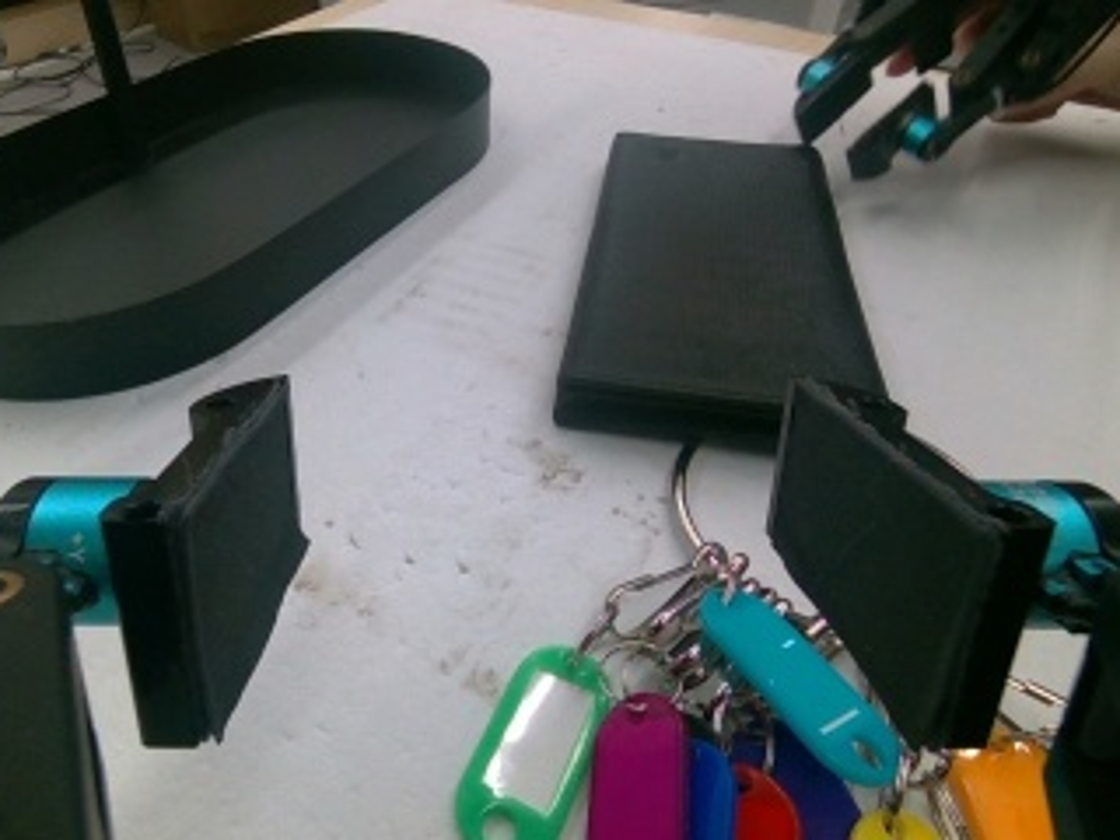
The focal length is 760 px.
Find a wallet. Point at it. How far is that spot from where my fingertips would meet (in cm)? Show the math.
Where the fingertips would meet: pixel (533, 470), depth ≈ 11.4 cm
Wallet: pixel (719, 306), depth ≈ 25.8 cm
Forward = object depth - fingertip depth = 25.8 - 11.4 = 14.4 cm
Right of the fingertips ≈ 7.5 cm
Down from the fingertips ≈ -4.6 cm
Distance = √(forward² + right² + down²) = √(14.4² + 7.5² + (-4.6)²) = 16.9 cm
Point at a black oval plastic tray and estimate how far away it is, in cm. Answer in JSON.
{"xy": [85, 253], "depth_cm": 31.0}
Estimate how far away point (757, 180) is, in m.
0.33
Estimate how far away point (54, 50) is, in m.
2.43
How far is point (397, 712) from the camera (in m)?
0.17
